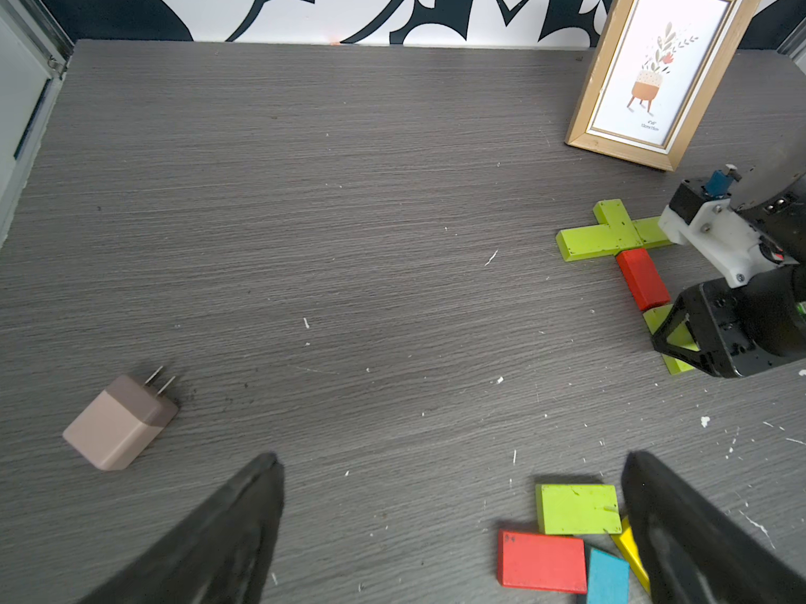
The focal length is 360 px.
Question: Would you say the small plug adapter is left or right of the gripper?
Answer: Left.

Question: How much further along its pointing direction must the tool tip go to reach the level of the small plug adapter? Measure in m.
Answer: ~0.110 m.

